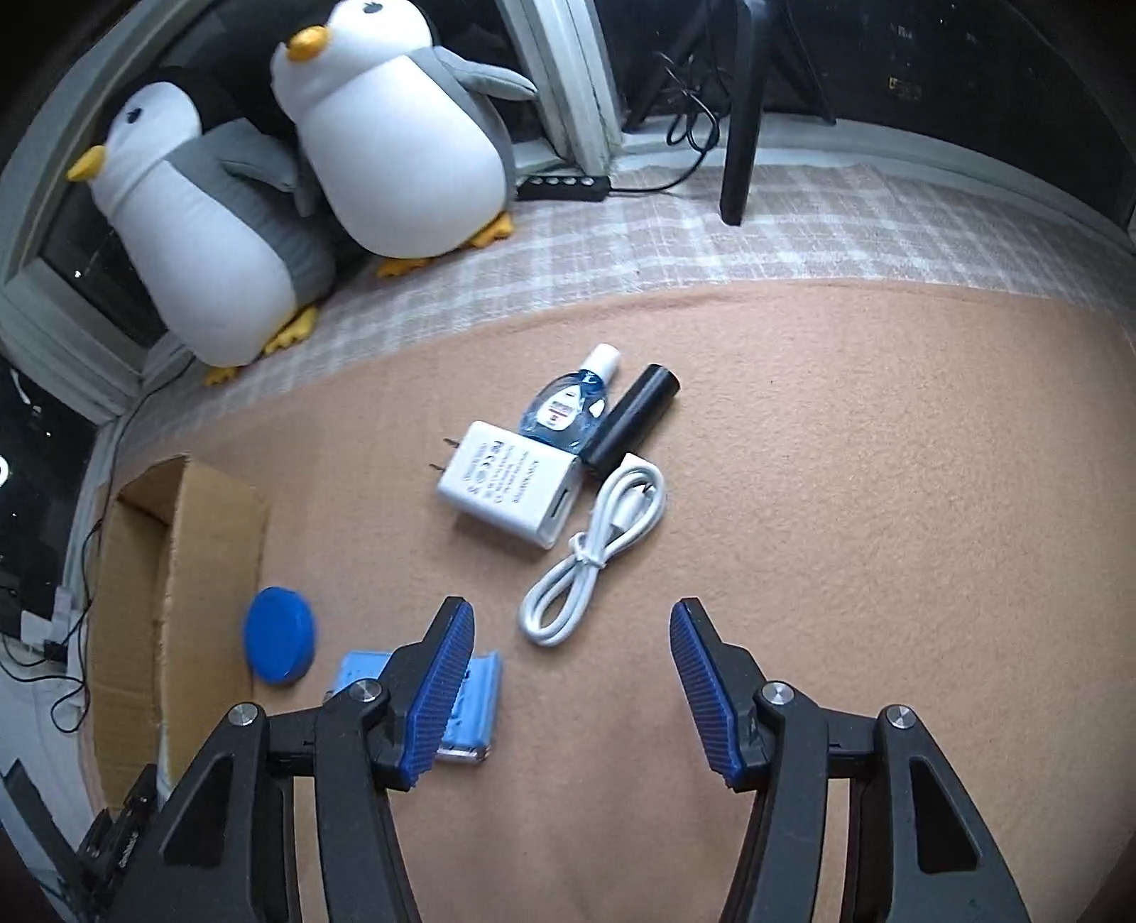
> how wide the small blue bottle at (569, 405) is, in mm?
26 millimeters
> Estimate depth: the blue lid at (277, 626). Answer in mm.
176 millimeters
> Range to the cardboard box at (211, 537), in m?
0.169 meters
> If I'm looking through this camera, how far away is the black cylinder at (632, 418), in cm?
16.8 centimeters
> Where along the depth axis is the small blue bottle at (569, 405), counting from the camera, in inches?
6.8 inches
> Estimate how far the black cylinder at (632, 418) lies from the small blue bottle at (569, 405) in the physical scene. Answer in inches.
1.0 inches
